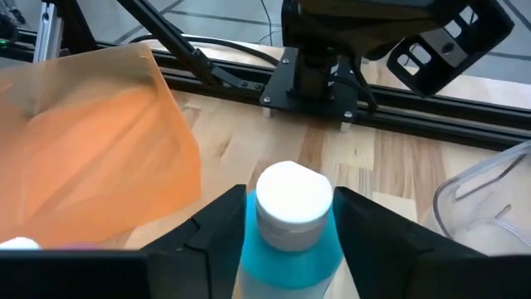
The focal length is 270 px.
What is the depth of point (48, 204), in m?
0.276
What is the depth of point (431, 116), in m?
0.358
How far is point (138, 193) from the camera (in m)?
0.227
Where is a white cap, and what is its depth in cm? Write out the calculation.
Position in the image: (294, 189)
Endpoints: (277, 248), (302, 166)
Size in pixels = sqrt((302 - 277)^2 + (248 - 166)^2) = 86 px
Real size: about 3.1 cm
Depth = focal length * real size / size in pixels = 270 * 3.1 / 86 = 9.7 cm
